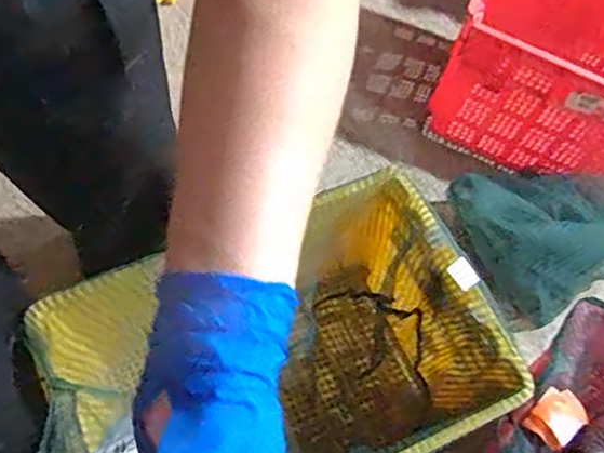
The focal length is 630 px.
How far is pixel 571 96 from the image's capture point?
50.08 inches

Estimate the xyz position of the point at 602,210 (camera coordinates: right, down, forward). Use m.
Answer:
(0.617, -0.032, 1.295)

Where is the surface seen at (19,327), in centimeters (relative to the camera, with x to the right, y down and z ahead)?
(-37.1, 13.3, 82.9)

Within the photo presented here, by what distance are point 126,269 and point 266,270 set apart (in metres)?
0.649

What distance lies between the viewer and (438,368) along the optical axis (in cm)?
100.8

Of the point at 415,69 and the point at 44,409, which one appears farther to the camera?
the point at 415,69

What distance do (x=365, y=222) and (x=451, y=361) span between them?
26.4cm

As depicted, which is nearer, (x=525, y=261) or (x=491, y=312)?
(x=491, y=312)

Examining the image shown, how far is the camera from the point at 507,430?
82.7 cm

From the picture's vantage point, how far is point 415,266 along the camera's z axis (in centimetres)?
100.9

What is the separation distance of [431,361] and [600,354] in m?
0.271

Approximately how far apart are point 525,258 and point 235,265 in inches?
40.56

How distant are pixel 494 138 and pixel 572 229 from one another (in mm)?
311

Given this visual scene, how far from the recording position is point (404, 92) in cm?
163.0

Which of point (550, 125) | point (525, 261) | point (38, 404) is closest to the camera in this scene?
point (38, 404)

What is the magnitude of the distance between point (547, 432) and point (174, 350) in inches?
26.48

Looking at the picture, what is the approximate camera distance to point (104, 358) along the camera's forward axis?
84.7cm

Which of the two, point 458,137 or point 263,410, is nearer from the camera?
point 263,410

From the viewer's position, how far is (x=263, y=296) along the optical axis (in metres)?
0.280

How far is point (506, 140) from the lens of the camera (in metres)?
1.416

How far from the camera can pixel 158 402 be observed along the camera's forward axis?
27.2 cm

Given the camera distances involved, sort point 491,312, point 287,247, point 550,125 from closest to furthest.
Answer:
point 287,247 < point 491,312 < point 550,125

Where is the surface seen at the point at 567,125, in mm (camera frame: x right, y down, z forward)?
(555, -209, 1325)
